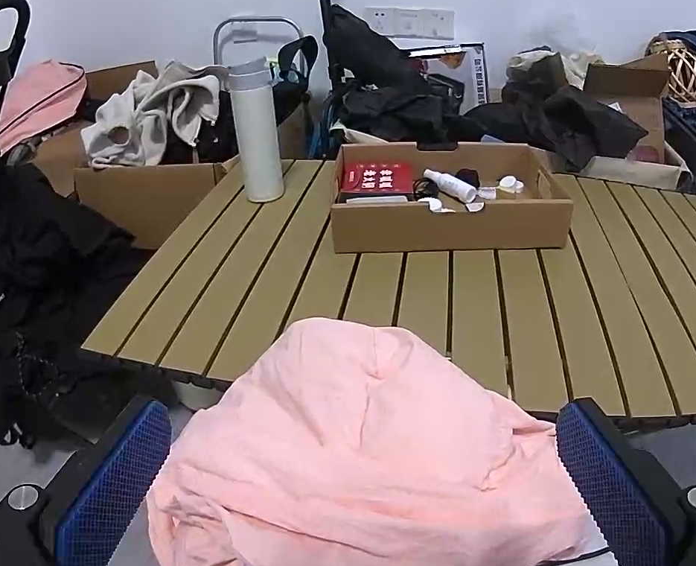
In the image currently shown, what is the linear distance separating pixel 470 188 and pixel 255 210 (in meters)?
0.327

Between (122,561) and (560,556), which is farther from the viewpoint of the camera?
(122,561)

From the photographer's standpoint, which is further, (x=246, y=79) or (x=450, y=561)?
(x=246, y=79)

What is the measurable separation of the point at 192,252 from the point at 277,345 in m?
0.298

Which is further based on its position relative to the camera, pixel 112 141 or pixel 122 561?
pixel 112 141

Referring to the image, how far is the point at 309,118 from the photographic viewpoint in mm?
1169

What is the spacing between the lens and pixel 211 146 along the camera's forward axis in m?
0.872

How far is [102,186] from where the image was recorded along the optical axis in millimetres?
897

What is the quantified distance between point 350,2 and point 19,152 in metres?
1.042

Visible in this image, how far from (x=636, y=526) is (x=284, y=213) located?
649mm

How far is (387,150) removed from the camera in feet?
2.318

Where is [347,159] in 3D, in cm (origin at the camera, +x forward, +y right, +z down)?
(71.5, -0.2, -19.8)

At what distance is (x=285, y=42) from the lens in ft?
3.944

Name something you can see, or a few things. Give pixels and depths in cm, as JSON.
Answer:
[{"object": "pink cloth", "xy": [365, 464], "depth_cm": 27.3}, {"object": "desk", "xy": [624, 301], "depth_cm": 48.0}]

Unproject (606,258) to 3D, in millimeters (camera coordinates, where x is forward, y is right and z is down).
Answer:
(550, 349, -32)

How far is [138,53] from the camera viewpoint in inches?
50.79

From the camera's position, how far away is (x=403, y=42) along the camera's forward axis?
3.823 ft

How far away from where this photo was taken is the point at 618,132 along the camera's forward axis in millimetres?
705
